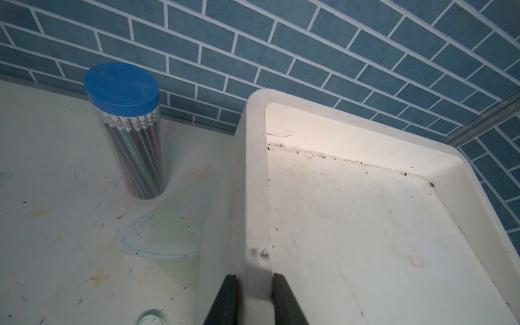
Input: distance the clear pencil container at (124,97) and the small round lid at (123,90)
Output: 0.010 m.
